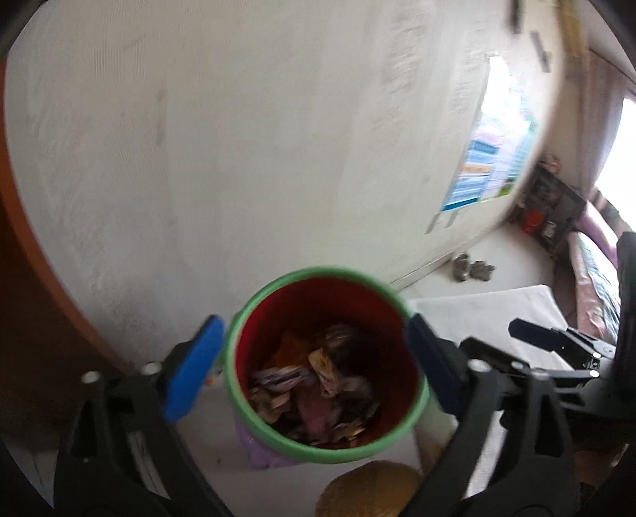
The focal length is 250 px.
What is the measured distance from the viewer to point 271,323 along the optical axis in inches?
13.13

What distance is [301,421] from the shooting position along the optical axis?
1.001 ft

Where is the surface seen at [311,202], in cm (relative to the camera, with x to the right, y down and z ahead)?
(-0.9, -8.5, 41.7)

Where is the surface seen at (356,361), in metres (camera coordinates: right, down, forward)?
(0.065, 0.180, 0.370)

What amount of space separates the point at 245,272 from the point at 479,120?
2.496 feet

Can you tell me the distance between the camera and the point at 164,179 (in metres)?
0.251

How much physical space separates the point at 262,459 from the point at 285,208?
51.2 cm

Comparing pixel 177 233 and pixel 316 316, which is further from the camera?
pixel 316 316

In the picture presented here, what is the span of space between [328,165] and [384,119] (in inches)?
5.31

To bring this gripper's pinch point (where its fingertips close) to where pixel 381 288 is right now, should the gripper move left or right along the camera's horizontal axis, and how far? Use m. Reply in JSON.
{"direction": "right", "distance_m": 0.085}

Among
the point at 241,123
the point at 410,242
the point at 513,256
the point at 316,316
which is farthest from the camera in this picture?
the point at 513,256

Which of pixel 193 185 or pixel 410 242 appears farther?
pixel 410 242

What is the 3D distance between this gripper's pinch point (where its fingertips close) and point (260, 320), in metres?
0.200

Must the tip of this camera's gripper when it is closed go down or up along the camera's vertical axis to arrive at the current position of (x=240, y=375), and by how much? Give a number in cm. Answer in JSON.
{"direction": "down", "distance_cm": 11.0}

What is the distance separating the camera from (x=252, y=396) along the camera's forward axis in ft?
0.910

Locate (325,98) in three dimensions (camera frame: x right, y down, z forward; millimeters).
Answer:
(13, -215, 296)

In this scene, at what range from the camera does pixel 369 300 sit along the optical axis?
0.324m

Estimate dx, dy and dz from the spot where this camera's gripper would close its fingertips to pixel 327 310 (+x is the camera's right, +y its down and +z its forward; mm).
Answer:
(16, 52, 228)

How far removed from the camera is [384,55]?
0.929 feet

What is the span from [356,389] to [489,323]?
10.17 inches

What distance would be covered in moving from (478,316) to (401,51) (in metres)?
0.471

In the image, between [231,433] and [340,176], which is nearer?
[340,176]

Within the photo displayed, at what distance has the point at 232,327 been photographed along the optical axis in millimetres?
255

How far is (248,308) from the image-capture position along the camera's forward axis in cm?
27.5

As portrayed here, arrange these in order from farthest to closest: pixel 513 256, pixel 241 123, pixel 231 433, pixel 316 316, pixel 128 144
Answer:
1. pixel 513 256
2. pixel 231 433
3. pixel 316 316
4. pixel 241 123
5. pixel 128 144

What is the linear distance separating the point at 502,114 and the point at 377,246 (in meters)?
0.707

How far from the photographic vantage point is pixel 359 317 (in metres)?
0.346
